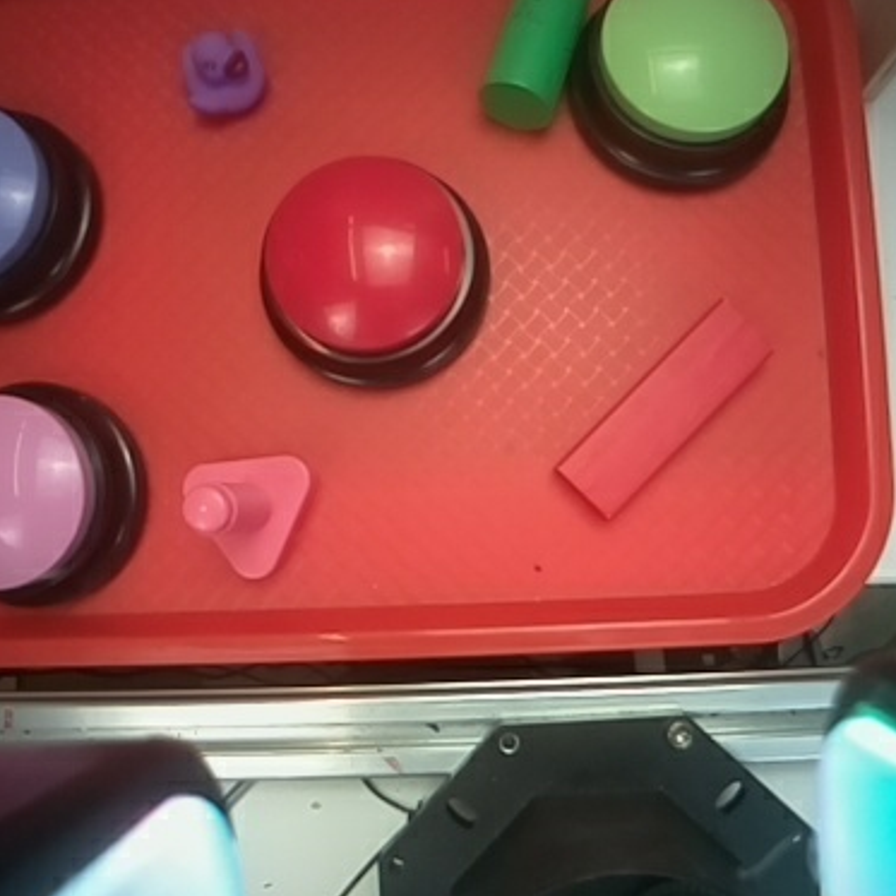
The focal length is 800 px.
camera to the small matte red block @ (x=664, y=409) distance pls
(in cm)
30.6 centimetres
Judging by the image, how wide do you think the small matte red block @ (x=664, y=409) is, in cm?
2.9 centimetres
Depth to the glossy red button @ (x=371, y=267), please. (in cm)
27.7 centimetres
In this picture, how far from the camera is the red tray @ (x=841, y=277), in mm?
307 millimetres
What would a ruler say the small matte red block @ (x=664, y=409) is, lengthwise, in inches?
3.7 inches
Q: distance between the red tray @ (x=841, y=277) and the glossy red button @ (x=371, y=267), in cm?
18.1 centimetres
